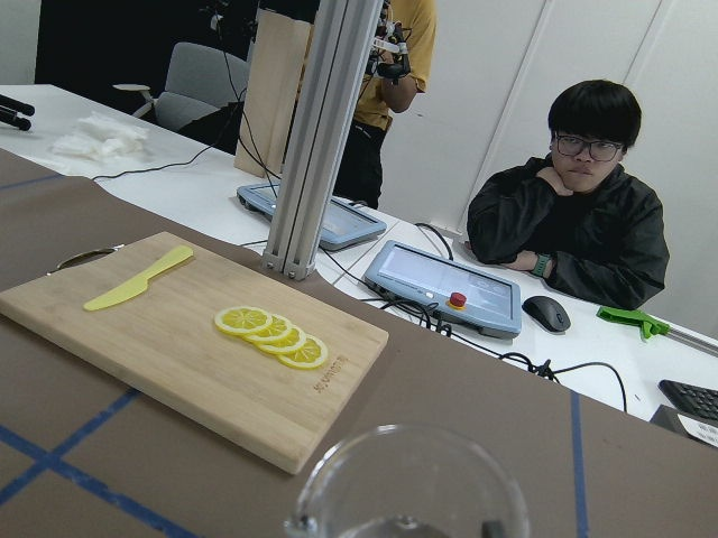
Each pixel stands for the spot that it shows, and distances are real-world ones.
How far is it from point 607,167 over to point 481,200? 0.30 metres
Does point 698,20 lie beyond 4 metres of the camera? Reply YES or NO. NO
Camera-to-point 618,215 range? 1.26 metres
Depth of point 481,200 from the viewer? 1.29 metres
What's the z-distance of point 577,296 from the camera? 1.20 metres
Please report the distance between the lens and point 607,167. 1.22 metres
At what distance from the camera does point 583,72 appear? 2.22 metres
